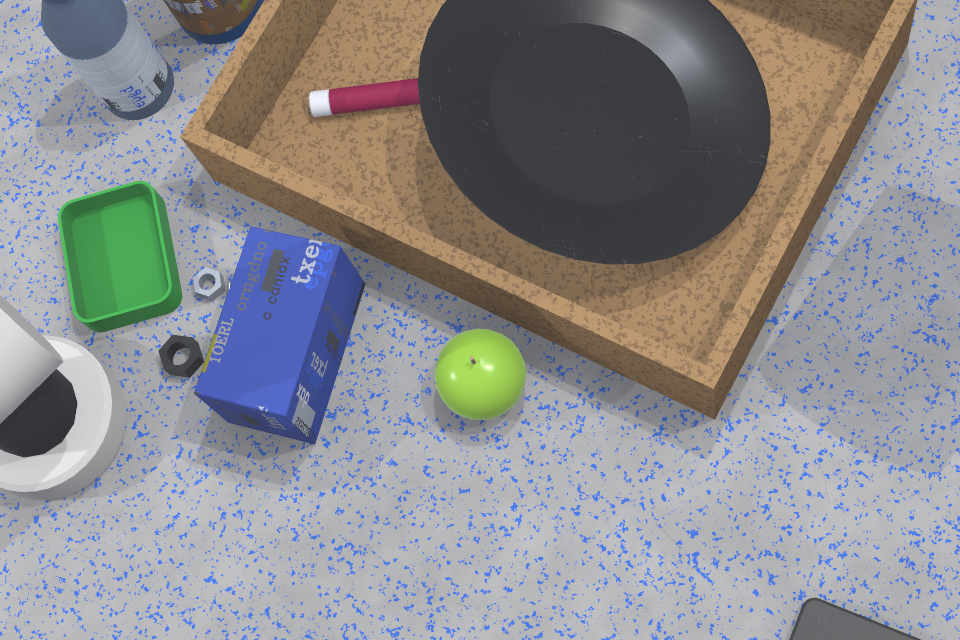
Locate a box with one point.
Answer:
(281,335)

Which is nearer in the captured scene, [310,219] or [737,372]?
[737,372]

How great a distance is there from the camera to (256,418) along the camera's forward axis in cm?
104.9

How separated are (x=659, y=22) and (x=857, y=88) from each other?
166 mm

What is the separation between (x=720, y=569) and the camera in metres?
1.02

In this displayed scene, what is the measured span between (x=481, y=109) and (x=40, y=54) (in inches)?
14.43

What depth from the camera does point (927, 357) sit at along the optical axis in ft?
3.41

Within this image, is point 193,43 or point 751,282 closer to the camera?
point 751,282

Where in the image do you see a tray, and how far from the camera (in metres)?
(119, 257), 1.145 metres

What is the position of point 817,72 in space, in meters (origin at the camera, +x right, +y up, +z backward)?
(0.234, 0.172, -1.109)

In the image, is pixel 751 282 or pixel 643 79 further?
pixel 643 79

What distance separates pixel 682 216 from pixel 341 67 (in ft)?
0.92

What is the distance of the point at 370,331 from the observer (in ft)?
3.62

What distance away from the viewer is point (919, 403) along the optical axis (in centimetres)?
103.1

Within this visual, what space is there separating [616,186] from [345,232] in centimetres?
18.8

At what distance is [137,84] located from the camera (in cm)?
114.0

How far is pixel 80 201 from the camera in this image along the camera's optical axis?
114.4cm

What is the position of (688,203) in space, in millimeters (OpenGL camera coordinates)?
(140, 78, -1072)

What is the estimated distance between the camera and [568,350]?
3.533 ft
